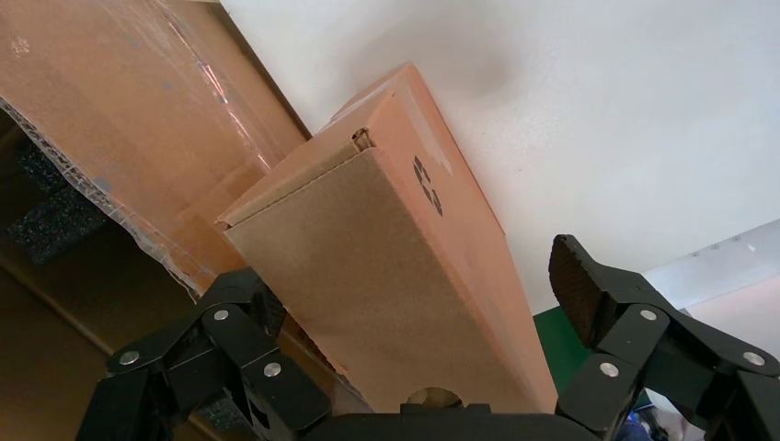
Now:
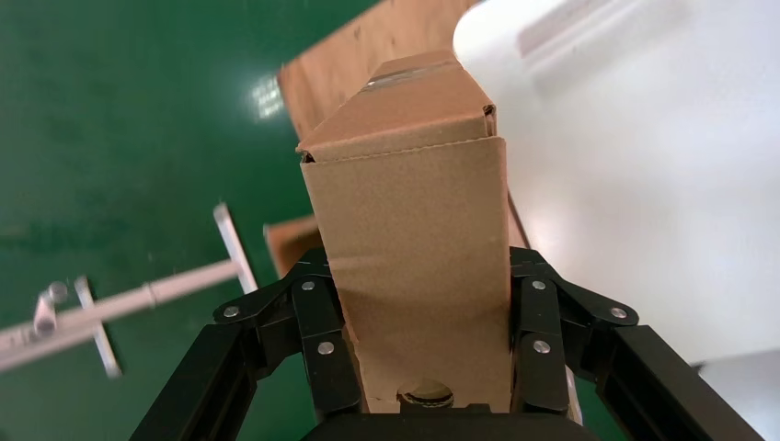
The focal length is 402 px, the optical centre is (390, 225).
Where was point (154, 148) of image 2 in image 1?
out of view
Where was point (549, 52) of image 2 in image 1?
out of view
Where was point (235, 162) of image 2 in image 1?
out of view
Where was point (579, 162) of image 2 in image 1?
[394, 20]
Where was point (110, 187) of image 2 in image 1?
out of view
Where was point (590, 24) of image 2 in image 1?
out of view
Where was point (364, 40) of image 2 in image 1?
out of view
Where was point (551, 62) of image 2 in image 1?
out of view
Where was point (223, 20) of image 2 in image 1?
out of view
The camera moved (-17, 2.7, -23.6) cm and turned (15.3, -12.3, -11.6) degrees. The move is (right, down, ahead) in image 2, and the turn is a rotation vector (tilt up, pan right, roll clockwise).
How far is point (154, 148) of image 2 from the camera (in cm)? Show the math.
In image 1: out of view, so can't triangulate
Depth ≈ 138.3 cm
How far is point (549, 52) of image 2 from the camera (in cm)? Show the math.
In image 1: out of view, so can't triangulate
Depth ≈ 52.5 cm
